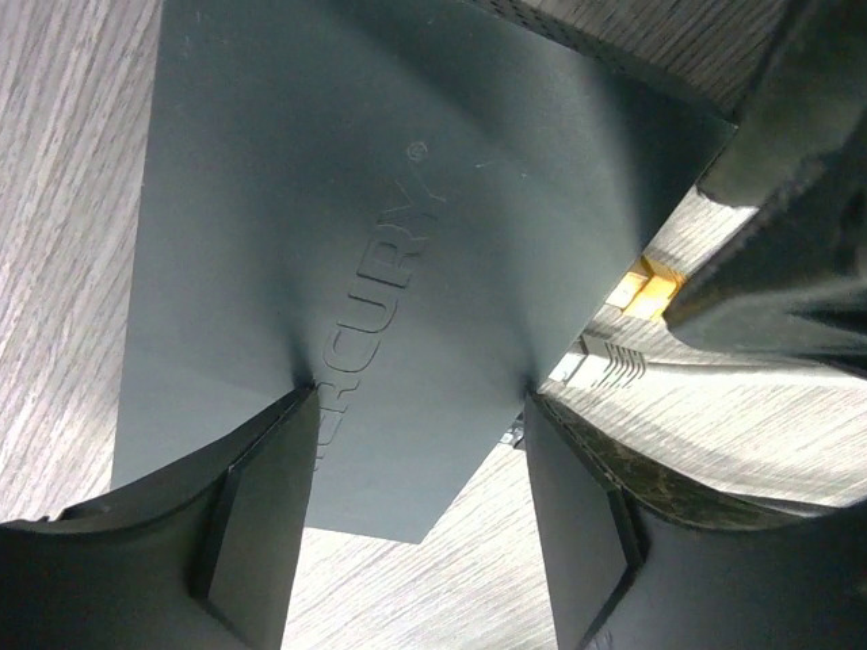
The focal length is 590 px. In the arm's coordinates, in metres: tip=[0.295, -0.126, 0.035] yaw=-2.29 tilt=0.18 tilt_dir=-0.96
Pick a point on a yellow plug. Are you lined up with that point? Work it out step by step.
Yellow plug: at (646, 290)
Spot straight below the gripper: (416, 393)
Offset right in the image ~ 0.056 m
Offset up in the image ~ 0.025 m
Image right, in the arm's axes = (cos(yaw), sin(yaw)) = (cos(-2.29), sin(-2.29)) = (-0.659, -0.752)
Image up, in the arm's axes = (-sin(yaw), cos(yaw)) = (0.752, -0.659)
Move = offset right * image right + offset up * image up = 0.056 * (-0.659, -0.752) + 0.025 * (0.752, -0.659) = (-0.018, -0.059) m
Goal = tip + move = (0.295, -0.126) + (-0.018, -0.059) = (0.277, -0.185) m
Length of the move = sqrt((-0.018)**2 + (-0.059)**2) = 0.062 m
Lined up (within 0.02 m)? 0.062 >= 0.02, so no
